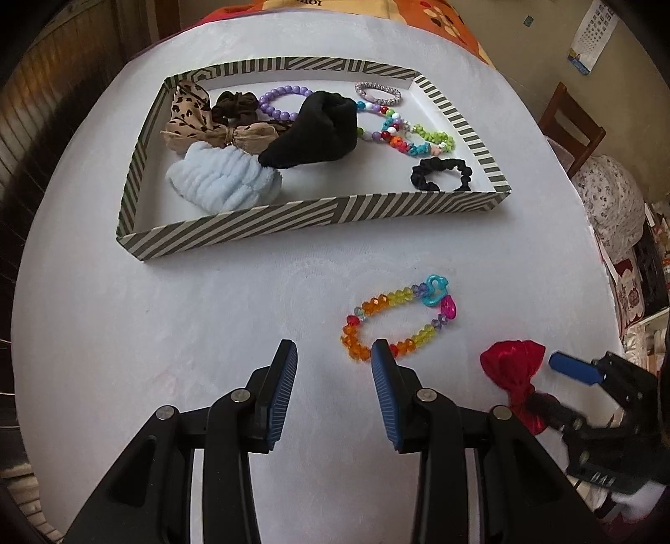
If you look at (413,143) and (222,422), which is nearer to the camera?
(222,422)

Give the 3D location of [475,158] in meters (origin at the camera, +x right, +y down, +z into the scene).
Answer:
(0.154, -0.134, 0.228)

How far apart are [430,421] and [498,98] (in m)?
0.568

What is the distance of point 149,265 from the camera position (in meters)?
0.150

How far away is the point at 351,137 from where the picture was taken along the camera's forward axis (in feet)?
0.625

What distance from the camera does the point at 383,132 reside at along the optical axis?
0.219m

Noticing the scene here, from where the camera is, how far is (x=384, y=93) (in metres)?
0.269

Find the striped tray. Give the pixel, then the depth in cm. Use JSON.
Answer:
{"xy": [293, 222], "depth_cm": 16.7}

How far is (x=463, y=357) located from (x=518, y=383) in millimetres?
58

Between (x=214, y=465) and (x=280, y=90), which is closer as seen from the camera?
(x=214, y=465)

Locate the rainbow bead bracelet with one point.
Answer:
[394, 318]

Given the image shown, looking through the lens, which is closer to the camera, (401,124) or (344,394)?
(344,394)

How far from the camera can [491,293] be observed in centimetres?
19.8

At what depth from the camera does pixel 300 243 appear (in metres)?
0.177

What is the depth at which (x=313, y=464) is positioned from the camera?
0.132 meters

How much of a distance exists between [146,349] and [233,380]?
65 mm

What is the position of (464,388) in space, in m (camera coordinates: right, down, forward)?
(0.098, 0.081, 0.166)

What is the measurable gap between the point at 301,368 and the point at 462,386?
4.76 inches

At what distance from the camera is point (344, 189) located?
0.650 ft
